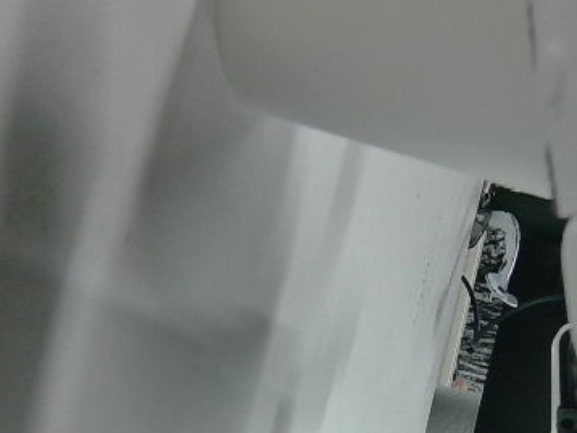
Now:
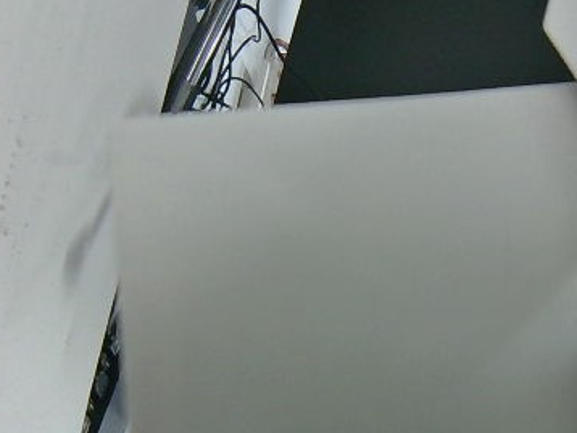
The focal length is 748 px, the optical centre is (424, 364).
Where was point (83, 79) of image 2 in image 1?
[459, 184]
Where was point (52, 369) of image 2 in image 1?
[421, 392]
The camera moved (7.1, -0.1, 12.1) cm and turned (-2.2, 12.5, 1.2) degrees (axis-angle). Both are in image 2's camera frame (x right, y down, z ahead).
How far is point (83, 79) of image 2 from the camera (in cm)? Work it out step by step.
Match in image 1: (459, 184)
Lens distortion: small
With the camera's turn undone = (459, 184) rotated by (2.2, -12.5, -1.2) degrees = (290, 151)
Disparity in x = 290 - 83 = 207 px
Pixels from centre = 290 - 424 = -134 px
Depth = (focal length * move right - pixels from centre * move ahead) / disparity = (748 * 7.1 - (-134) * 12.1) / 207 = (5310.8 - (-1621.4)) / 207 = 6932.2 / 207 = 33.5 cm
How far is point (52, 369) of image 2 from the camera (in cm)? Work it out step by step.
Match in image 1: (421, 392)
Lens distortion: small
With the camera's turn undone = (421, 392) rotated by (2.2, -12.5, -1.2) degrees = (255, 365)
Disparity in x = 255 - 52 = 203 px
Pixels from centre = 255 - 424 = -169 px
Depth = (focal length * move right - pixels from centre * move ahead) / disparity = (748 * 7.1 - (-169) * 12.1) / 203 = (5310.8 - (-2044.9)) / 203 = 7355.7 / 203 = 36.2 cm
